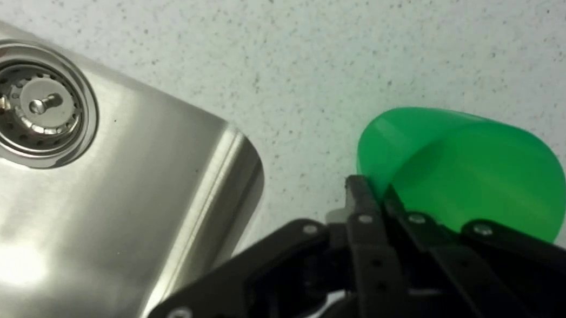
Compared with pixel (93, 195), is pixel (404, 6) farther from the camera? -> no
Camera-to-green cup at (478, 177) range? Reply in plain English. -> Roughly 0.195 m.
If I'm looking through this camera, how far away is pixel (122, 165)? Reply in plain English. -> Its depth is about 0.388 m.
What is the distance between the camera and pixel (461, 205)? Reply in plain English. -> About 0.201 m.
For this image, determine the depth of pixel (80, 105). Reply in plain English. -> The camera is 0.384 m from pixel (80, 105).
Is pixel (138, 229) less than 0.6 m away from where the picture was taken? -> yes
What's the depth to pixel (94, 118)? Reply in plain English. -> Approximately 0.382 m.
